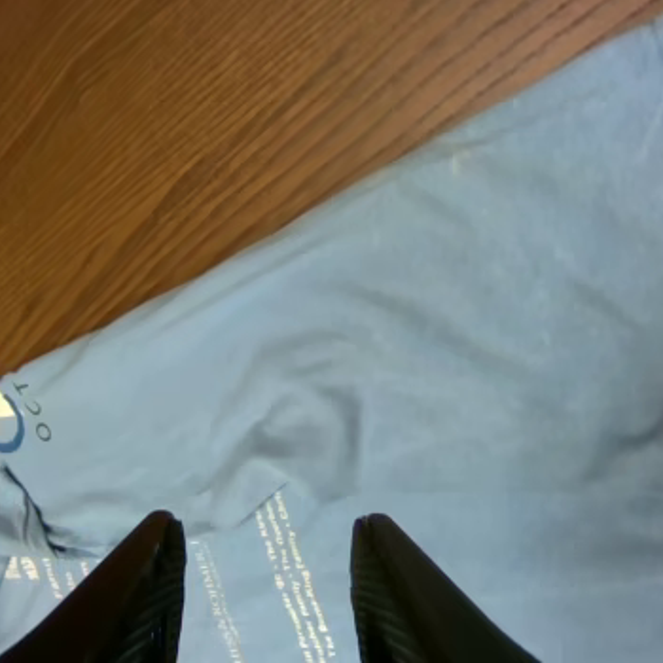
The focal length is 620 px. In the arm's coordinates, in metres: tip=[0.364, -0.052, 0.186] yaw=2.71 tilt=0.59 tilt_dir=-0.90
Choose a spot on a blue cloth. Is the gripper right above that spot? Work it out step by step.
Blue cloth: at (525, 357)
Going straight down, the gripper lands at: (503, 335)
Offset right in the image: about 0.009 m
Offset up in the image: about -0.008 m
Image right, in the arm's axes = (cos(yaw), sin(yaw)) = (cos(2.71), sin(2.71)) = (-0.908, 0.418)
Image up, in the arm's axes = (-sin(yaw), cos(yaw)) = (-0.418, -0.908)
Move = offset right * image right + offset up * image up = 0.009 * (-0.908, 0.418) + (-0.008) * (-0.418, -0.908) = (-0.005, 0.011) m
New position = tip + move = (0.364, -0.052) + (-0.005, 0.011) = (0.359, -0.041) m
Length of the move = sqrt((-0.005)^2 + 0.011^2) = 0.012 m
Lined up (within 0.02 m)? 0.012 < 0.02, so yes
